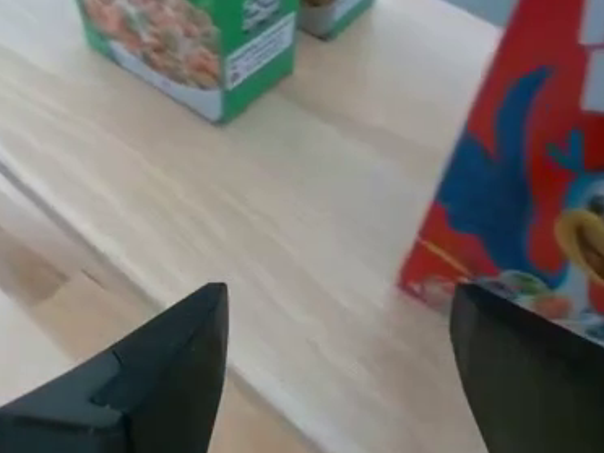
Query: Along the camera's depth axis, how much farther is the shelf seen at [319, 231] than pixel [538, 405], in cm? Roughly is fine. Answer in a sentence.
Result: The shelf seen at [319, 231] sits deeper in the scene than pixel [538, 405], by 9 cm.
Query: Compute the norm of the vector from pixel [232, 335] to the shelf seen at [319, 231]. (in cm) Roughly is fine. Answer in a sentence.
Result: Between pixel [232, 335] and the shelf seen at [319, 231], the distance is 4 cm.
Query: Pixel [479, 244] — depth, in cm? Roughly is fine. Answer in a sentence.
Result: As far as I can tell, pixel [479, 244] is 13 cm from the camera.
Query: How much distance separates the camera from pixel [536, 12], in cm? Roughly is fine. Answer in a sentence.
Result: Pixel [536, 12] has a depth from the camera of 9 cm.
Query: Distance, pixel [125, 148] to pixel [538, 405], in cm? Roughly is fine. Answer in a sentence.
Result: The direct distance between pixel [125, 148] and pixel [538, 405] works out to 15 cm.
